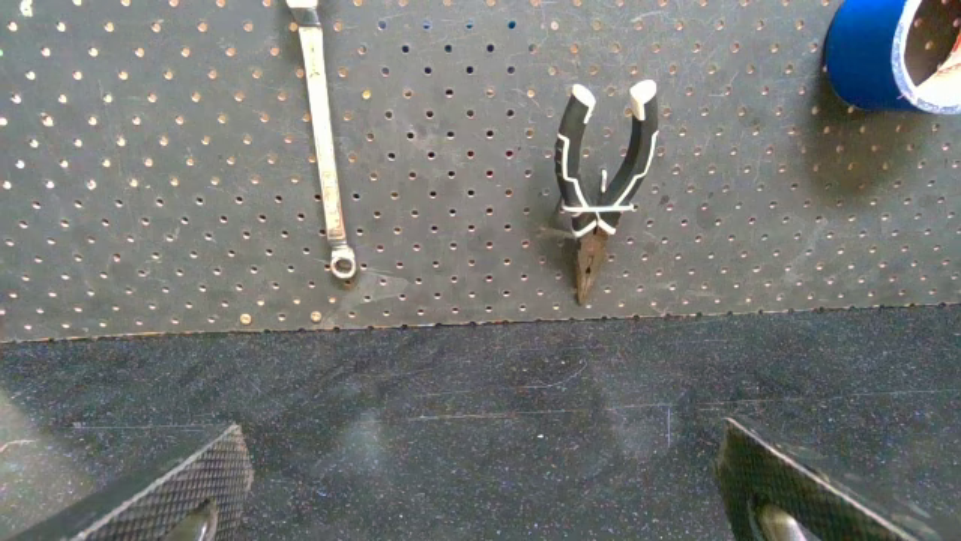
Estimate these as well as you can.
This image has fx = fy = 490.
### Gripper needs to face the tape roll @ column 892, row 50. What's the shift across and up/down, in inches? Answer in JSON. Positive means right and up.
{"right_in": 8.5, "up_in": 2.5}

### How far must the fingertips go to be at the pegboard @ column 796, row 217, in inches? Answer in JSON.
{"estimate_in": 14.3}

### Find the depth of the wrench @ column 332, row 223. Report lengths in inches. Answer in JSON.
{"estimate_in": 12.9}

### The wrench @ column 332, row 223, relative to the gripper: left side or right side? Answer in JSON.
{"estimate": "left"}

